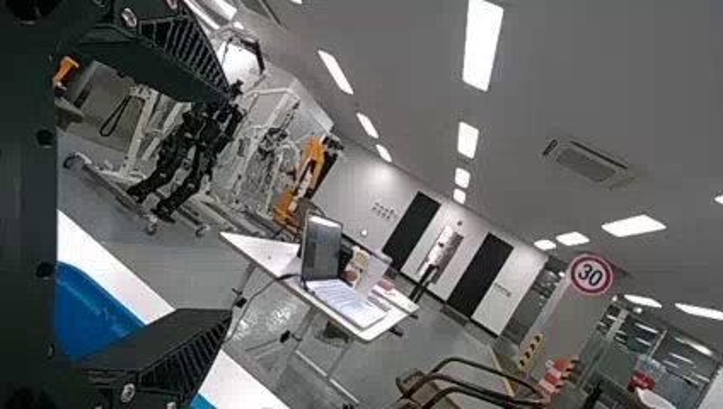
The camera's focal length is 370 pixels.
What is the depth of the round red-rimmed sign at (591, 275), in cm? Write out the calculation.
True size ≈ 47.3 cm
Edges: (572, 275), (613, 275)
Size in the image = 613 − 572 = 41 px
Depth = focal length × true size ÷ size in the image = 370 × 47.3 ÷ 41 = 426.9 cm
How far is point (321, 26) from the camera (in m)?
4.616
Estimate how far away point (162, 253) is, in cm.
264.3
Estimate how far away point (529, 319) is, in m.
7.850
